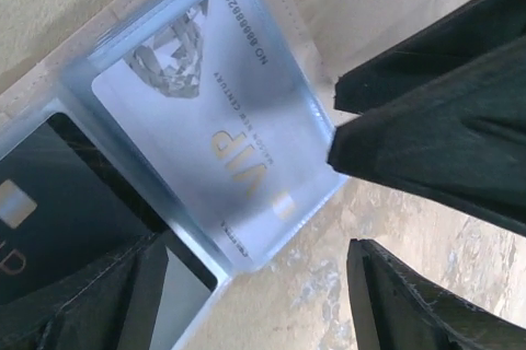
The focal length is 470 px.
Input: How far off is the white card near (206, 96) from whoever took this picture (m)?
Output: 0.146m
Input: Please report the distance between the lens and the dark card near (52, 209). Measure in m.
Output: 0.133m
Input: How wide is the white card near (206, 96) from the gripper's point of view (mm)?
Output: 60mm
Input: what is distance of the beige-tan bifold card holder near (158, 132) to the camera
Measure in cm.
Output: 14.0cm
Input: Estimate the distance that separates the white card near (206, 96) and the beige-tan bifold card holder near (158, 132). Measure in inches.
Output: 0.7in
